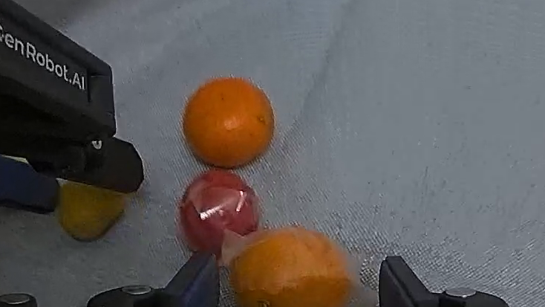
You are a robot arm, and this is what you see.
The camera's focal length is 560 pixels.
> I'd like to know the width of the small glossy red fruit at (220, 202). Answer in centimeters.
Probably around 3.1 cm.
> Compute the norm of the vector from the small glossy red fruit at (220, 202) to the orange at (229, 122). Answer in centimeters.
Somewhere around 4.2 cm.
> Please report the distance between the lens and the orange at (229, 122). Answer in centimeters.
Estimated at 22.9 cm.
